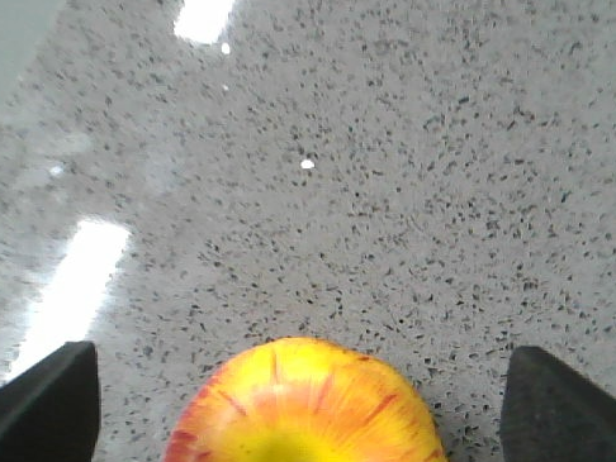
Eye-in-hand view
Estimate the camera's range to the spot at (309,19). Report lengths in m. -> Approximately 0.270 m.
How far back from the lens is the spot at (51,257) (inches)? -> 9.0 in, roughly.
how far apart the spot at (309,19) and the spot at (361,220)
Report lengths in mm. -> That's roughly 98 mm.
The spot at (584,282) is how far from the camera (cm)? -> Roughly 21.8 cm.
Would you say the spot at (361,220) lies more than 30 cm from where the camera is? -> No.
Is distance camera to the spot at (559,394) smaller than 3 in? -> No.
